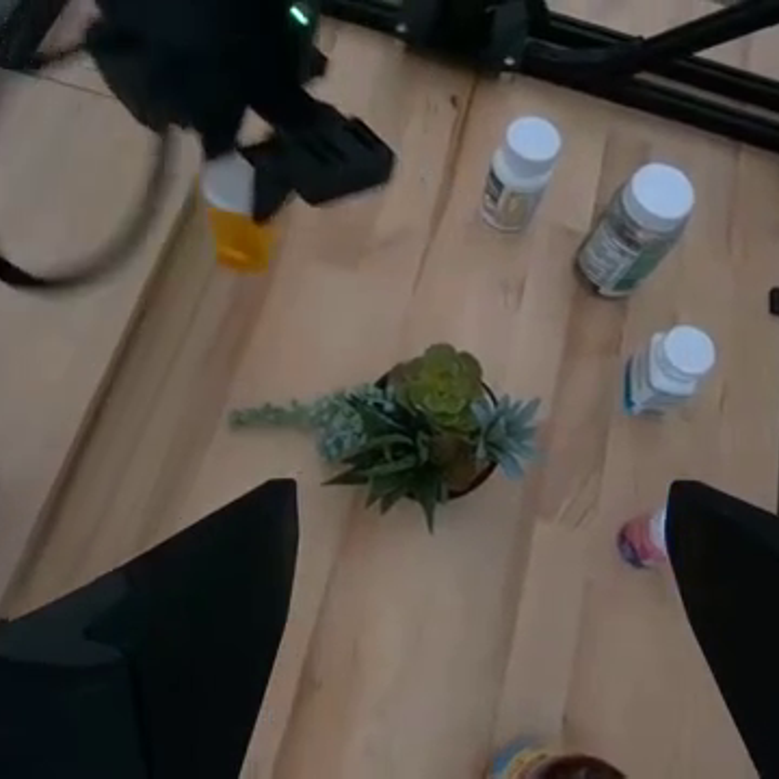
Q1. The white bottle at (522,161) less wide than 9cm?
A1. yes

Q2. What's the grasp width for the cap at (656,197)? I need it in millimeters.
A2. 50mm

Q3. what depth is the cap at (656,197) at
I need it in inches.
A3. 20.5in

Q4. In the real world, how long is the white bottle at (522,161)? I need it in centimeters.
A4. 9.8cm

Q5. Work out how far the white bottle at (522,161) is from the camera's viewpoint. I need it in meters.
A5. 0.549m

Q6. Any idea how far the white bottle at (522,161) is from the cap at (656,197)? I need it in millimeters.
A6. 107mm

